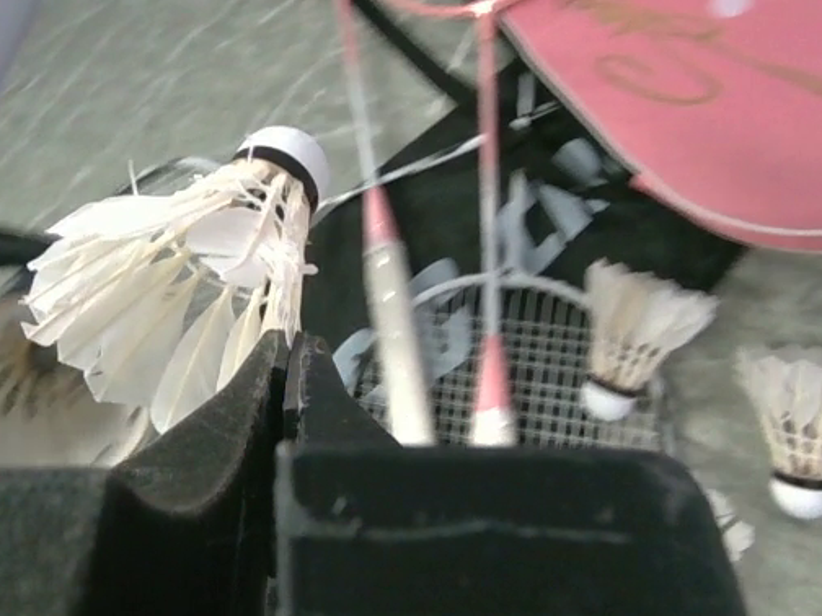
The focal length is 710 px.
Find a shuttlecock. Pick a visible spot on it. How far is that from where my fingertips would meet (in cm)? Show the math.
Where the fingertips would meet: pixel (296, 346), depth ~ 14.9 cm
Shuttlecock: pixel (817, 390), depth ~ 34.9 cm
Forward = object depth - fingertip depth = 34.9 - 14.9 = 20.0 cm
Right of the fingertips ~ 25.2 cm
Down from the fingertips ~ 4.7 cm
Straight-line distance = sqrt(forward**2 + right**2 + down**2) = sqrt(20.0**2 + 25.2**2 + 4.7**2) = 32.5 cm
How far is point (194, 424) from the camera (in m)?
0.092
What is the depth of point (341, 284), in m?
0.507
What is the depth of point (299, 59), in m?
0.588
